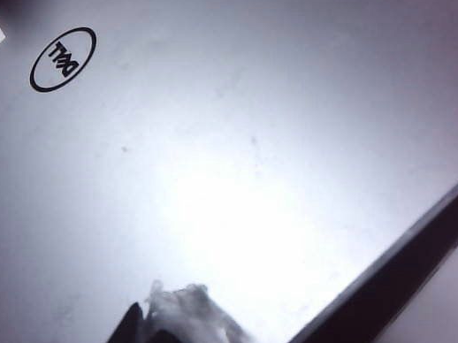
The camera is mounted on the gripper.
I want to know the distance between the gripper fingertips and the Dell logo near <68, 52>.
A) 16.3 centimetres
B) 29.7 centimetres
A) 16.3 centimetres
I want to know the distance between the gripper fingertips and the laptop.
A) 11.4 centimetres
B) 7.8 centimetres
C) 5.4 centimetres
B) 7.8 centimetres
